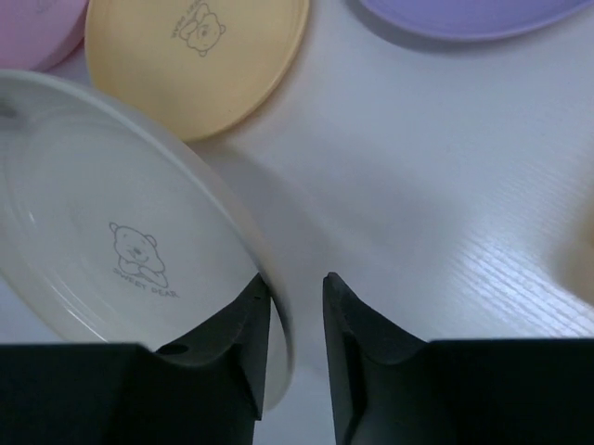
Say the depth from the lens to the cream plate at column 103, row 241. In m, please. 0.191 m from the camera.
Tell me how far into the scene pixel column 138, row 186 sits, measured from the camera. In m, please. The depth is 0.159 m.
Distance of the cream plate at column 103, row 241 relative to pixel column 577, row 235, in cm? approx 25.7 cm
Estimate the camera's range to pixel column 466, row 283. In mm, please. Close to 217 mm.
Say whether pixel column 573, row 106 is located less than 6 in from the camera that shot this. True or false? false
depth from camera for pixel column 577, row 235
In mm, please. I'd estimate 199 mm.
